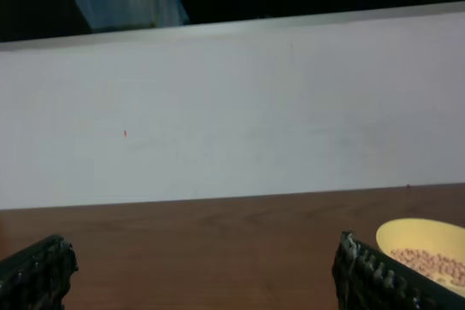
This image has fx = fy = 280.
Input: Suppose you drive the end effector forward by 100 mm. Would you still come up short of the yellow bowl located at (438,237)?
a. Yes
b. No
Output: a.
Input: Compute the lateral displacement of the yellow bowl from the center of the fingertips.
a. left: 283 mm
b. right: 283 mm
Output: b.
